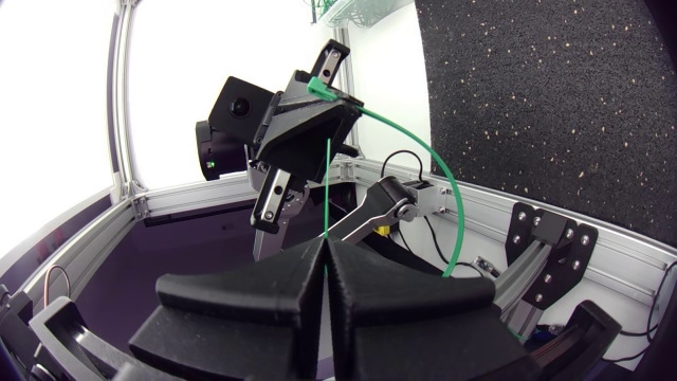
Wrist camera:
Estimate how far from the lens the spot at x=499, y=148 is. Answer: It's about 33cm away.
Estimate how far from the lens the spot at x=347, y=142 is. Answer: It's about 81cm away.
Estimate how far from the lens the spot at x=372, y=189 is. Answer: It's about 44cm away.
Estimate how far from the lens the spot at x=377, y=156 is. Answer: It's about 71cm away.
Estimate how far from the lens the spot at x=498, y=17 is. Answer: It's about 25cm away.
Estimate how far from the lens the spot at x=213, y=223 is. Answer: It's about 262cm away.
